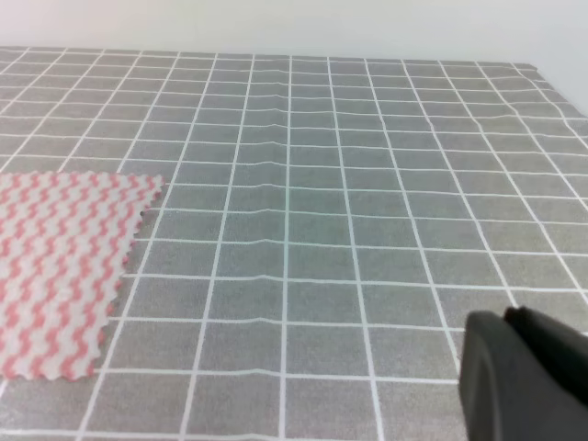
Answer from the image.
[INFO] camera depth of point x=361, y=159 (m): 0.557
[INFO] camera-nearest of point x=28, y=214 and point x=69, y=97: point x=28, y=214
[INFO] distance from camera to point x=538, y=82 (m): 0.765
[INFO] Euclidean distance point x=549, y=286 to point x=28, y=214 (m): 0.401
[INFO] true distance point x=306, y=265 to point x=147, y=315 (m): 0.119
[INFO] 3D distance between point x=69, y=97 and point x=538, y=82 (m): 0.606
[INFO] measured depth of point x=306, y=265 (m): 0.412
